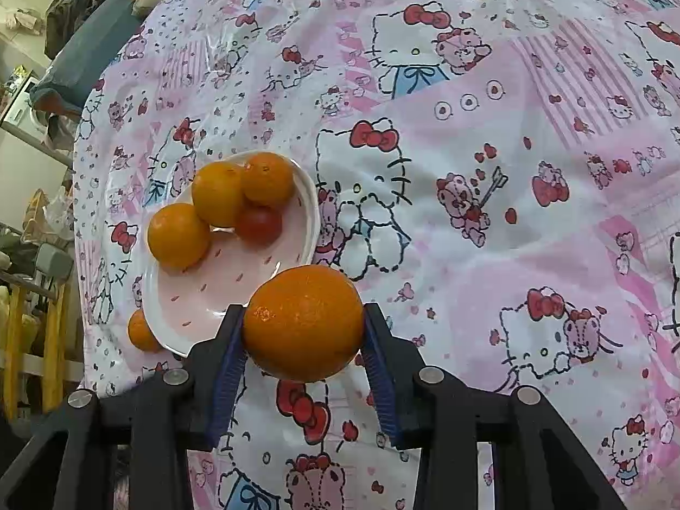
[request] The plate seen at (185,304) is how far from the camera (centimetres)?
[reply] I'd say 29.5 centimetres.
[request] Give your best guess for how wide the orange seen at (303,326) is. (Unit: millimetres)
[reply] My estimate is 39 millimetres.
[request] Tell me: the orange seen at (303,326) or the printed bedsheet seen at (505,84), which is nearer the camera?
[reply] The orange is the nearer one.
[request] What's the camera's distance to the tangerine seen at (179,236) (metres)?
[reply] 0.286 metres or so.
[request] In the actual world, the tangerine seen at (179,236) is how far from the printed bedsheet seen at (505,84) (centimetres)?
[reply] About 29.7 centimetres.
